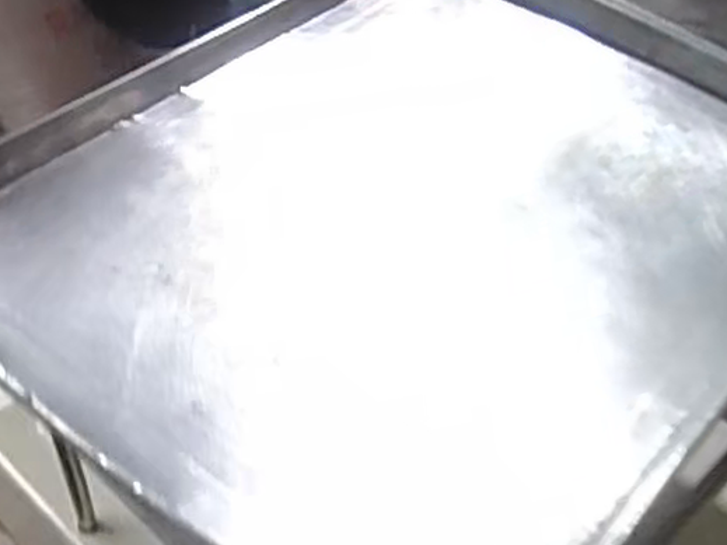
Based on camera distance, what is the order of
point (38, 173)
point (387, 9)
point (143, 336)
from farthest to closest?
point (387, 9), point (38, 173), point (143, 336)

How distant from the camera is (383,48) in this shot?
0.629 metres

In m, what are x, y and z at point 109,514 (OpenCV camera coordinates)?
(-0.165, 0.158, 0.598)

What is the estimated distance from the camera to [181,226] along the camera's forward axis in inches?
19.06

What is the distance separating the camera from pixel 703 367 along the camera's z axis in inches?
17.04

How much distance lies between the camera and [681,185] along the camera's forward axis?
0.538 meters

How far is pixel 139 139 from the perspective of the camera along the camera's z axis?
0.524m

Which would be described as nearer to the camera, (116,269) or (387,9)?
(116,269)

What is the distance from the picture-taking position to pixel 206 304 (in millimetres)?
450

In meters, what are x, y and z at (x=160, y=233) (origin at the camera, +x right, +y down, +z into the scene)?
(-0.102, -0.019, 0.475)

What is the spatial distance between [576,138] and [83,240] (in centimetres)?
29.3

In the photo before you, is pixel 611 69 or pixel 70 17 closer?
pixel 611 69

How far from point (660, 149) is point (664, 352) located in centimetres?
16.1

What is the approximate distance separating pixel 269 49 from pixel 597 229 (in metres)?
0.232

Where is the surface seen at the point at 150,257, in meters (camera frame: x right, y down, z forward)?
(-0.104, -0.007, 0.463)

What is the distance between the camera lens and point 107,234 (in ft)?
1.545

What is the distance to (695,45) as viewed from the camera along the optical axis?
0.614 metres

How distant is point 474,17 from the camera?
64.9 centimetres

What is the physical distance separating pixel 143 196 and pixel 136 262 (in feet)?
0.150

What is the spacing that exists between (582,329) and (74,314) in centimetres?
23.8

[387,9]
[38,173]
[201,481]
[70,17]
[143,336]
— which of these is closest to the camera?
[201,481]

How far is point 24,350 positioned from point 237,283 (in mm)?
104

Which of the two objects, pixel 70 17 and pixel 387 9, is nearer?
pixel 387 9
